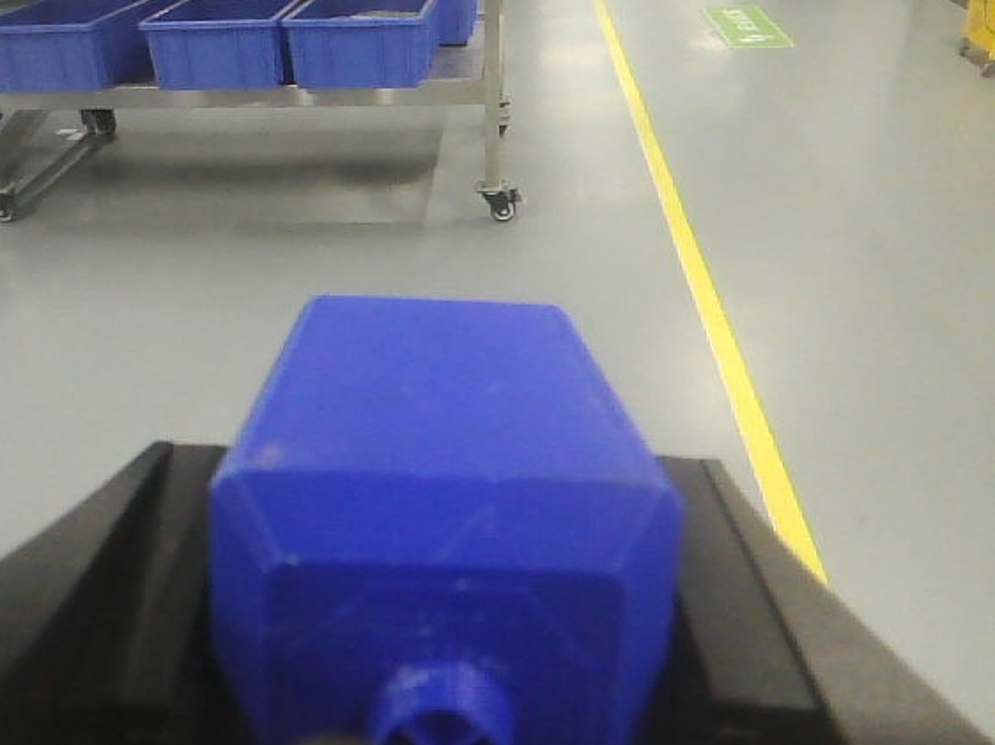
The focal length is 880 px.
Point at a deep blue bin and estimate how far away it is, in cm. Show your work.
Pixel: (213, 41)
Opposite edges: (149, 42), (284, 40)
Span in pixels = sqrt((284 - 149)^2 + (42 - 40)^2) = 135 px
Physical span ≈ 32.7 cm
Distance from the camera = focal length * physical span / span in pixels = 880 * 32.7 / 135 = 213.2 cm
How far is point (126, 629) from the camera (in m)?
0.08
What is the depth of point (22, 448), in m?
1.65
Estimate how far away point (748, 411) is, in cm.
165.9
